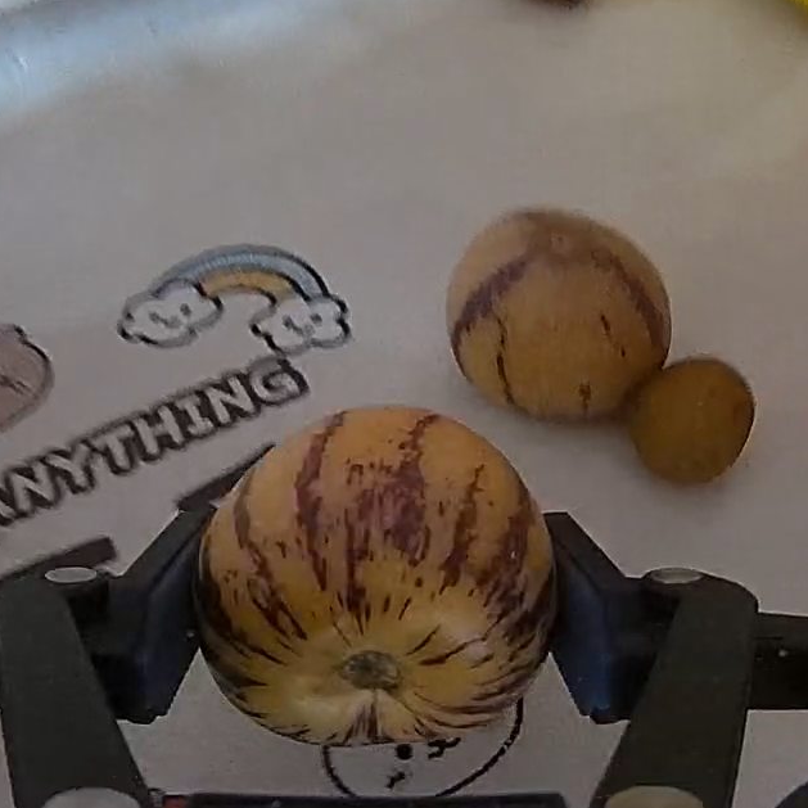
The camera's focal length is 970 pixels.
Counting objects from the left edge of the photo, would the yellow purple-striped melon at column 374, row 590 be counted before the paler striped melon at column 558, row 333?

yes

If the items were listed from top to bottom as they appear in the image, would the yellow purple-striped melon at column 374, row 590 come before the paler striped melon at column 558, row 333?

no

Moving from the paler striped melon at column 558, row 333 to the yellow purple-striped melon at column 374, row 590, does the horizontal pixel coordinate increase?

no

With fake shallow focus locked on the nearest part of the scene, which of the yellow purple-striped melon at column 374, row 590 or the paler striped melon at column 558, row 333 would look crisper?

the yellow purple-striped melon

